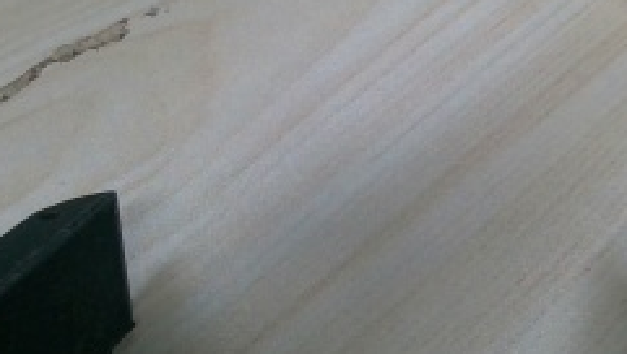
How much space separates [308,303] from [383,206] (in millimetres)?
23

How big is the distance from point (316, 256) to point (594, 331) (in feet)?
0.166

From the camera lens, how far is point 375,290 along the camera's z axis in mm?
100

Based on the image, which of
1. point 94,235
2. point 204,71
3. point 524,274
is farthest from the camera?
point 204,71

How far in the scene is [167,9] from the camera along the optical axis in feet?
0.431

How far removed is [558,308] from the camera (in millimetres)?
97

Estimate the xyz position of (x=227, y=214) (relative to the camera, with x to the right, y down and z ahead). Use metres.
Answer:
(-0.016, 0.007, 0.109)

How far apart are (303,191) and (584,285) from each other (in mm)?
54

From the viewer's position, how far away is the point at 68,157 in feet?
0.380

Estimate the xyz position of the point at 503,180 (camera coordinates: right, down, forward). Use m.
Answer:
(0.037, 0.001, 0.108)

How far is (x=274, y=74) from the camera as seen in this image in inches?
4.80

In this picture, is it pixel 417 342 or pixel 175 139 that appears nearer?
pixel 417 342

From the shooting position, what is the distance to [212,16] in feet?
0.426

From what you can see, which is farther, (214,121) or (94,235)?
(214,121)

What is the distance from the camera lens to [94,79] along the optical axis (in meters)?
0.124

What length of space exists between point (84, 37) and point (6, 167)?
1.32 inches

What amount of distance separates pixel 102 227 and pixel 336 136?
51mm

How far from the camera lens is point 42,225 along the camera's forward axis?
0.076 meters

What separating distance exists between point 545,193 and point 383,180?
1.23 inches

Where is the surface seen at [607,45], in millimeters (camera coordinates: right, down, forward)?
(65, -29, 120)

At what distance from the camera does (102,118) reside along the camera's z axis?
12.0cm

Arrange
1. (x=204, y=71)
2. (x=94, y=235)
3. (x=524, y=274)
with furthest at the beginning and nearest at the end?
(x=204, y=71) > (x=524, y=274) > (x=94, y=235)

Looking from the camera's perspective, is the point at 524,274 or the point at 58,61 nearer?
the point at 524,274
